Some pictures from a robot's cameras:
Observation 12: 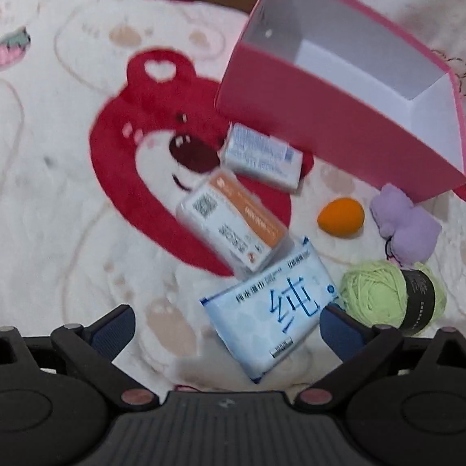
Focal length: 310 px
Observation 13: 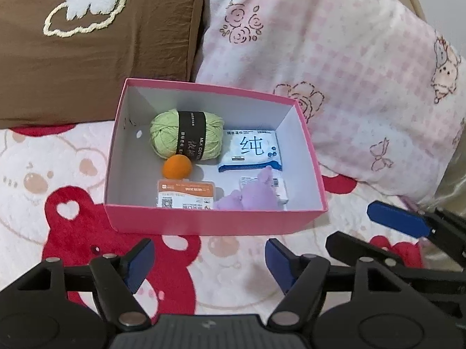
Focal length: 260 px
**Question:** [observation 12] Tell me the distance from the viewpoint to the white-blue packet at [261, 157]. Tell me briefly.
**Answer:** Relative to the camera, the white-blue packet at [261, 157] sits at a depth of 283 mm.

